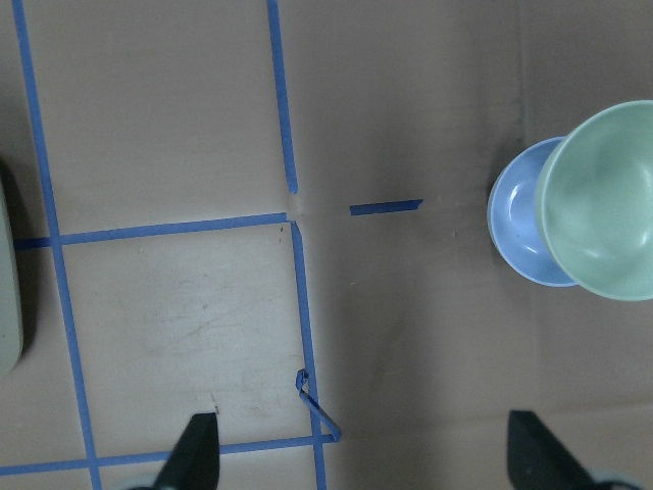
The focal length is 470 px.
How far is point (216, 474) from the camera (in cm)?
14.4
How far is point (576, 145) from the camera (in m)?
0.347
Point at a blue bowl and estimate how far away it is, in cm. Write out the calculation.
Position in the image: (520, 245)
Endpoints: (523, 152), (534, 281)
Size in the image = sqrt((534 - 523)^2 + (281 - 152)^2) = 129 px
Actual size: about 11.6 cm
Distance from the camera = focal length * actual size / size in the image = 470 * 11.6 / 129 = 42.3 cm
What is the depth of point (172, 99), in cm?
45.3
